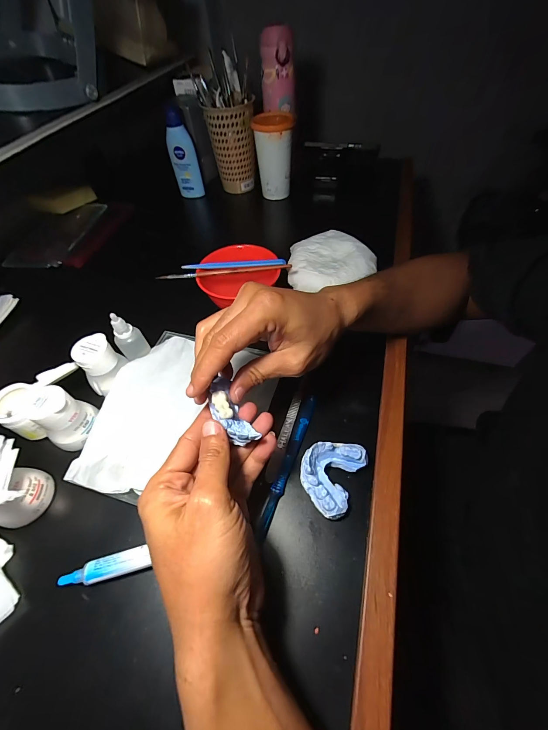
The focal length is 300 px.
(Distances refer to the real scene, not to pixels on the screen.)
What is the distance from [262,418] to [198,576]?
0.114 meters

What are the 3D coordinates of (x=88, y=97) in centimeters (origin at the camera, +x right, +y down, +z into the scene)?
(-26.7, -38.5, 43.3)

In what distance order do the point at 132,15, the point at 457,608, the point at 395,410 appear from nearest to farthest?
the point at 395,410 < the point at 457,608 < the point at 132,15

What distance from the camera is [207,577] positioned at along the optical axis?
16.0 cm

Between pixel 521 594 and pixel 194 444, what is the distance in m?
0.524

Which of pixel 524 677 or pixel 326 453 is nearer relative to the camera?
pixel 326 453

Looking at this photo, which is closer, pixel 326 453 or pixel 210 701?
pixel 210 701

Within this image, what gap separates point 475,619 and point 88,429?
560mm

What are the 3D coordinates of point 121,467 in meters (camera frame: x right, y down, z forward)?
(-0.145, 0.098, 0.288)

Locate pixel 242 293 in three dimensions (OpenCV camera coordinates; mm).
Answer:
(-25, -57, 239)

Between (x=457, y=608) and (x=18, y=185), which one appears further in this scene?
(x=18, y=185)

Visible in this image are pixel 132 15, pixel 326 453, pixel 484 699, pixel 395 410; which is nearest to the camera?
pixel 326 453

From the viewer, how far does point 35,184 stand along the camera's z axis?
0.558m

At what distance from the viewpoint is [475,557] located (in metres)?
0.469

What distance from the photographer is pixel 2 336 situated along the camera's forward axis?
1.417 feet

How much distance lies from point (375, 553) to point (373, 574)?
1.5cm

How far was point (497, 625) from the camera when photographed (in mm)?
407

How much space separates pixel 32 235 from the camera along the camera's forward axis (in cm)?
56.3

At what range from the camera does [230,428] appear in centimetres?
22.7

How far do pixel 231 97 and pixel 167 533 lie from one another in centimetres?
70.2

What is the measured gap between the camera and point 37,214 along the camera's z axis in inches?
22.25

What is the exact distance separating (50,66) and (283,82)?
1.235 feet

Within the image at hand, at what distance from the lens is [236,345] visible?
0.214 meters
